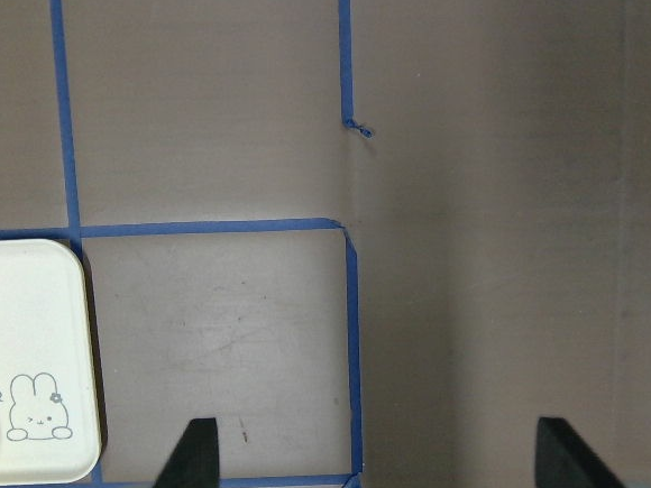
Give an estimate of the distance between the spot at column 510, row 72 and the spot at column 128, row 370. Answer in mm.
426

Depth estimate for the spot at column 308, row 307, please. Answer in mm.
465

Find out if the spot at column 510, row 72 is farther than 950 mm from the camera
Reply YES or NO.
NO

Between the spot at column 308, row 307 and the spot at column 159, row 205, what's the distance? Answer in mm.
157

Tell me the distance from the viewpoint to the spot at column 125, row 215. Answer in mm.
458

